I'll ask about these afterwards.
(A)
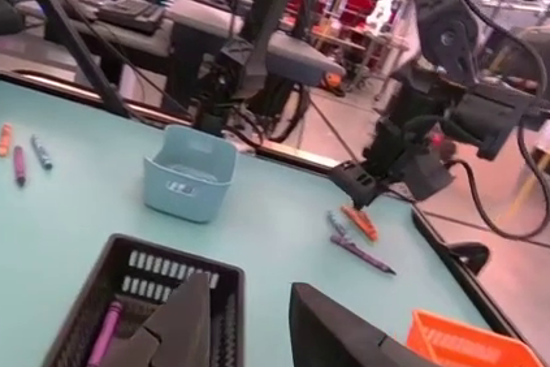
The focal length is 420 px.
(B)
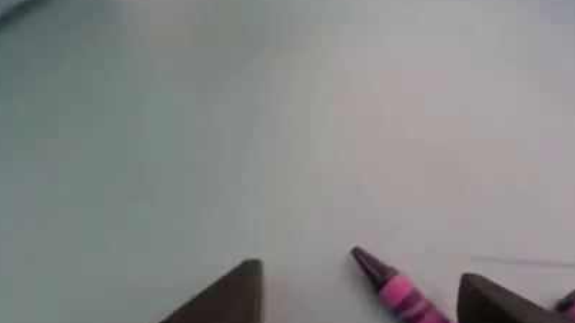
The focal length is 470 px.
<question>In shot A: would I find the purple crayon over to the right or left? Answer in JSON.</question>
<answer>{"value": "left"}</answer>
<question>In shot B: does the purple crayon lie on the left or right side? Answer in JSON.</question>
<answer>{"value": "right"}</answer>
